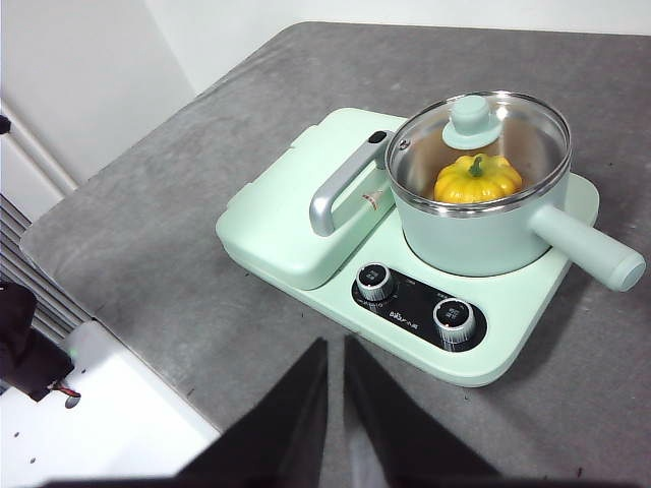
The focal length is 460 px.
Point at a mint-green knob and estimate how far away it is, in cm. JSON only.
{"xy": [473, 127], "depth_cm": 37.5}
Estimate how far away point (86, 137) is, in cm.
144.9
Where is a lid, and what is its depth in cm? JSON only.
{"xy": [516, 127], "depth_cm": 41.9}
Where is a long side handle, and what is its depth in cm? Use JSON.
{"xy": [373, 146], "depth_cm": 47.8}
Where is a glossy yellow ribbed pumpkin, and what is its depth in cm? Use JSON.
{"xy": [482, 177], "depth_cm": 42.7}
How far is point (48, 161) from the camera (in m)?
1.376
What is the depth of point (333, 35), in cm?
98.6
